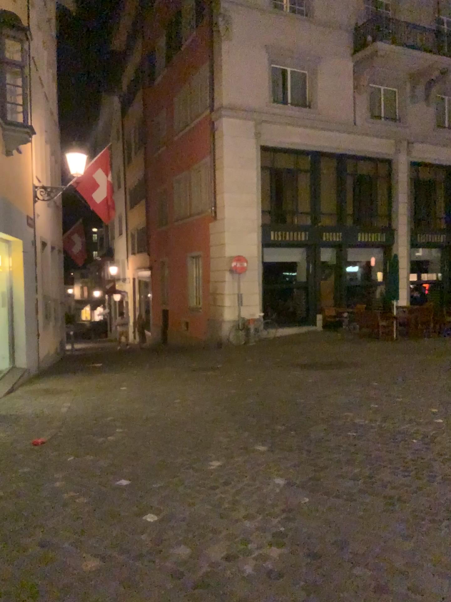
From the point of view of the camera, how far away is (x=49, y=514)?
11.0 ft

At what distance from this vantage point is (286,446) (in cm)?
459

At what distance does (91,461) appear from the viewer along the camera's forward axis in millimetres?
4324

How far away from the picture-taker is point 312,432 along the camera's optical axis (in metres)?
4.97

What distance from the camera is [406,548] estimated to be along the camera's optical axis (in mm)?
2828

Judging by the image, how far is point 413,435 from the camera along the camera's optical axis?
15.7 ft

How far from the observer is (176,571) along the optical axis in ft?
8.73

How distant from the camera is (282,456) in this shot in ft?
14.3

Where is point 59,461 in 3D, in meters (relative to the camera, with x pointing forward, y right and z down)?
(4.34, -1.43, 1.44)

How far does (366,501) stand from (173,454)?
177cm

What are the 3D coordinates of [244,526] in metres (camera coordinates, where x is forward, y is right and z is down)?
(3.12, 0.12, 1.44)

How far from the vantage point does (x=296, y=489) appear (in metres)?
3.65

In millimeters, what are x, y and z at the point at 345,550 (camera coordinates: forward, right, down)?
(2826, 680, 1438)

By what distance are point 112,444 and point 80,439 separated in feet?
1.28
